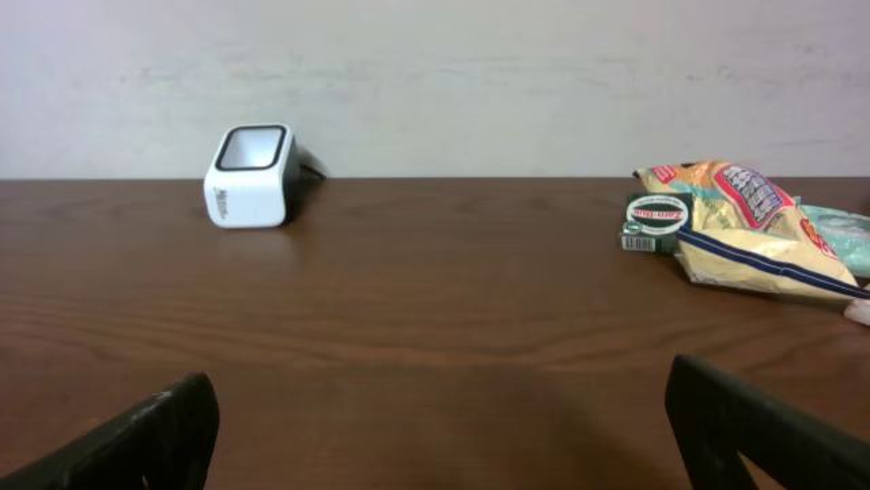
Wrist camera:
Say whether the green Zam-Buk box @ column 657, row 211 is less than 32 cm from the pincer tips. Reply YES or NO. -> NO
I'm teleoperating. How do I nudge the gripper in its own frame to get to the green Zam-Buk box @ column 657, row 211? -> 22.3 cm to the right; 8.2 cm down; 34.1 cm forward
